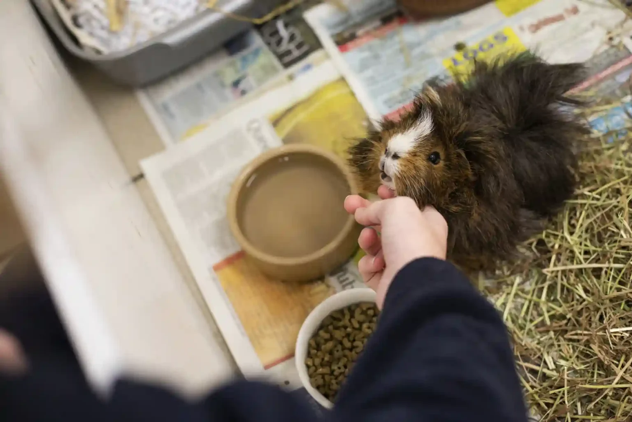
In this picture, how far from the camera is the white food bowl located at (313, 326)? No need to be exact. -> 860 mm
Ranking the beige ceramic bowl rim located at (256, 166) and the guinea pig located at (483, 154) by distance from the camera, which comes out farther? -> The beige ceramic bowl rim
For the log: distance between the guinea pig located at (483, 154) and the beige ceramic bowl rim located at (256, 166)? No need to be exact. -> 269 mm
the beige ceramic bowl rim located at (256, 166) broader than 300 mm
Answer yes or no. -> No
